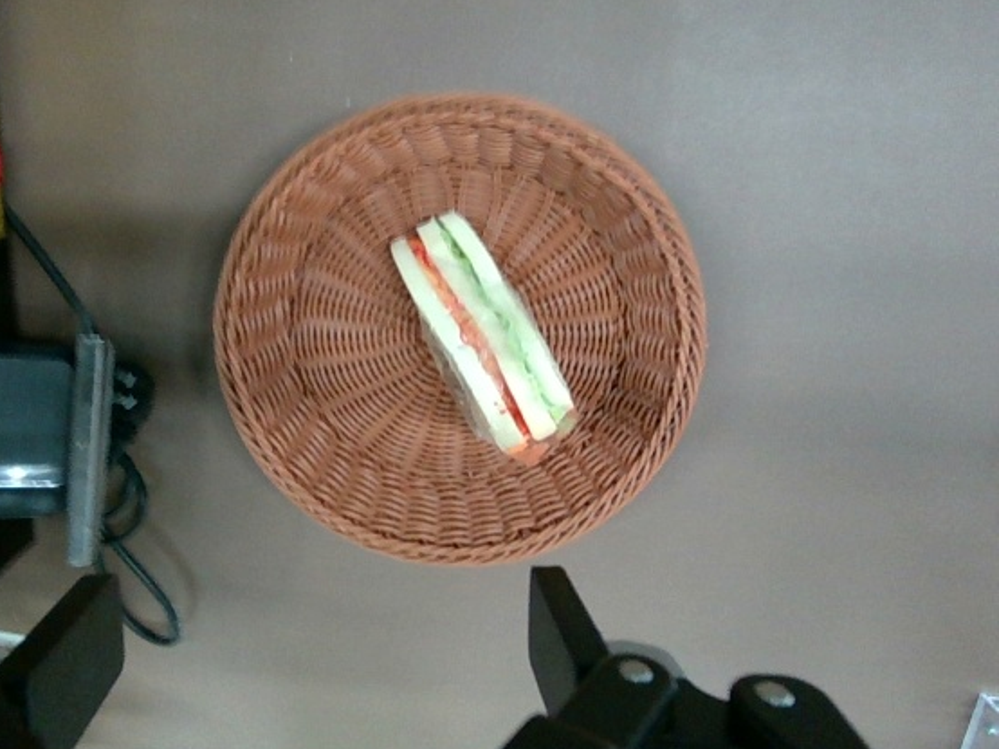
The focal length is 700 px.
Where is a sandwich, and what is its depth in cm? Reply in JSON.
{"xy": [485, 332], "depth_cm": 37.5}
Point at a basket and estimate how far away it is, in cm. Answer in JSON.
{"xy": [298, 423], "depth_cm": 46.6}
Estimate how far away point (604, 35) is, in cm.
41.3
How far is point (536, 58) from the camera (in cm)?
41.8
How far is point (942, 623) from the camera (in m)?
0.513
